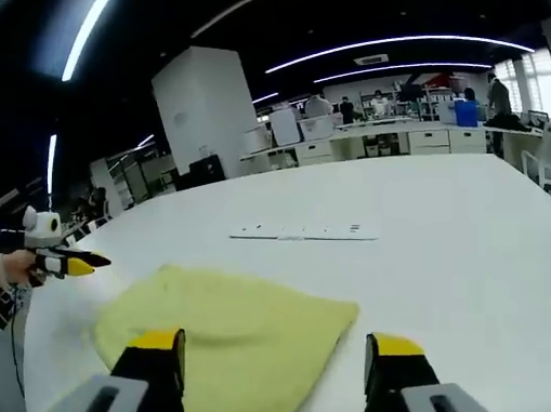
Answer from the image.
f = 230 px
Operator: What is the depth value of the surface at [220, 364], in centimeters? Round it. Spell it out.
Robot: seventeen centimetres
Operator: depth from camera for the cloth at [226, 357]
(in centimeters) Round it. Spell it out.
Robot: eighteen centimetres
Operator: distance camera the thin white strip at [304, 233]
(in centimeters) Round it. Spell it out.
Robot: forty centimetres
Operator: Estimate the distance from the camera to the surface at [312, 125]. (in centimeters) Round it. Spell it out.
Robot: two hundred eighteen centimetres
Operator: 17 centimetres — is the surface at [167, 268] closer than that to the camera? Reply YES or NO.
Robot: NO
